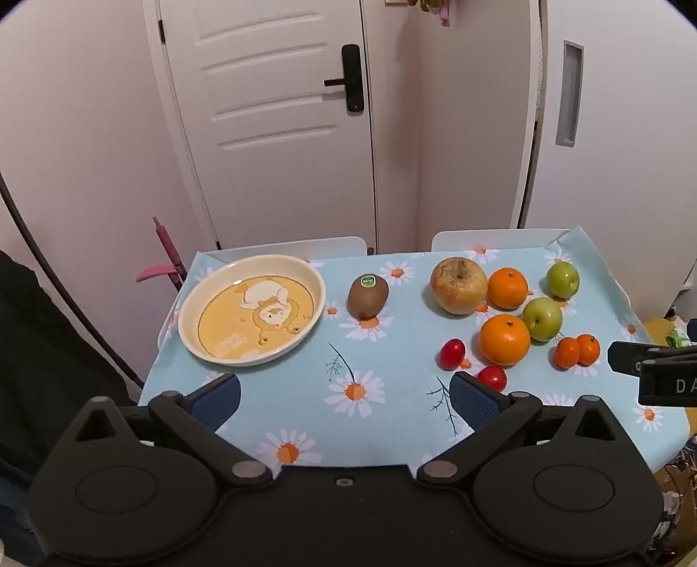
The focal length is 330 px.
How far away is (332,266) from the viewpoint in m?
0.497

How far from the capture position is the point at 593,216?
0.531 meters

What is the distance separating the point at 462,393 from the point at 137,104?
1.294m

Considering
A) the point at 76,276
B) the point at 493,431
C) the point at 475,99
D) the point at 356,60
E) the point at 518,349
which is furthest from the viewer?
the point at 356,60

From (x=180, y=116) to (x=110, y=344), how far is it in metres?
0.922

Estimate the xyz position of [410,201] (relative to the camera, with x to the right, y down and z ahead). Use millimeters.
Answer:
(285, -441, 1370)

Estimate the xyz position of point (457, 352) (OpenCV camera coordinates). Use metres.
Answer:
(0.119, 0.054, 0.330)

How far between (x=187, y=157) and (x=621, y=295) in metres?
1.478

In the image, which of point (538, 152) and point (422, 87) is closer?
point (538, 152)

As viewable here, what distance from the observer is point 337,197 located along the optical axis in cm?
135.0

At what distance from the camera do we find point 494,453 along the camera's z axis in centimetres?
6.5

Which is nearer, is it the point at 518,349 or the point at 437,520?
the point at 437,520

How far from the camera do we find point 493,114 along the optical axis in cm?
52.0

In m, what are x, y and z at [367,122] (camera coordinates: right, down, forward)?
(0.087, -0.692, 1.126)

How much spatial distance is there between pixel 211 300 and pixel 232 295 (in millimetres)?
34

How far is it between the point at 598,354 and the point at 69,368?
2.751 feet

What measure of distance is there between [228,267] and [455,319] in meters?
0.333

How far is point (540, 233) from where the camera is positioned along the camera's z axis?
0.479 metres

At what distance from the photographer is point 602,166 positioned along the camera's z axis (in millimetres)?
451

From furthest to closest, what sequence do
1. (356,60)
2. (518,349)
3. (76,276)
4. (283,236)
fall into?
(283,236), (356,60), (76,276), (518,349)

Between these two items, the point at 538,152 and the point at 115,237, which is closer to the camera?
the point at 538,152

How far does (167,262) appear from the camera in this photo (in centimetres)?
113.9

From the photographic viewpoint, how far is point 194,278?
449mm
